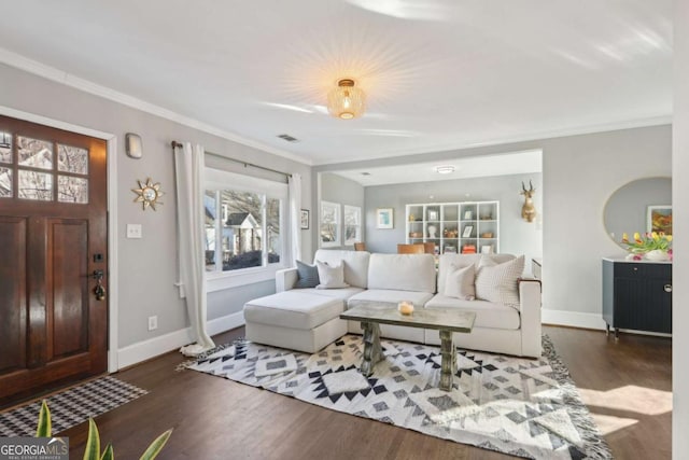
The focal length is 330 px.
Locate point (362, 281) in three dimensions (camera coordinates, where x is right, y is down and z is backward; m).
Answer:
(0.23, 0.66, -4.21)

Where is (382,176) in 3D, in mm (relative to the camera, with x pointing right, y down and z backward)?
(815, -1148, -7051)

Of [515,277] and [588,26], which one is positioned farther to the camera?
[515,277]

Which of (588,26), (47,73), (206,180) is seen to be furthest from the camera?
(206,180)

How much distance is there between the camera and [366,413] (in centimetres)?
213

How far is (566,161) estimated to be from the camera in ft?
13.1

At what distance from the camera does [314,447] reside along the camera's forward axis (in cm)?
182

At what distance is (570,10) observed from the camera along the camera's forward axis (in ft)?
6.00

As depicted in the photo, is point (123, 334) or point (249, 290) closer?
point (123, 334)

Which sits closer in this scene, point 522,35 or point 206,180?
point 522,35

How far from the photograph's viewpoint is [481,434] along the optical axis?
74.4 inches

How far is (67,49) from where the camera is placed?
2.19 metres

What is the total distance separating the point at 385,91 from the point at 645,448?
9.41 ft

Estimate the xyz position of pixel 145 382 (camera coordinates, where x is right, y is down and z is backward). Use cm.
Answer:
(-157, 121, -261)

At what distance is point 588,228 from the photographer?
154 inches

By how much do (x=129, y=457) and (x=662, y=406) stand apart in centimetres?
327

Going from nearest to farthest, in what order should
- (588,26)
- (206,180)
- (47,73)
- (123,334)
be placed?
(588,26) → (47,73) → (123,334) → (206,180)

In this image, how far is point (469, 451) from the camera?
177cm

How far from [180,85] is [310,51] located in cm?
125

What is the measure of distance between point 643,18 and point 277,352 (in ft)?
11.8

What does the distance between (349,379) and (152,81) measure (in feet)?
9.33

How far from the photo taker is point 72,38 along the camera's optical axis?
2072mm

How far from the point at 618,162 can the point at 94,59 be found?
5.12 meters
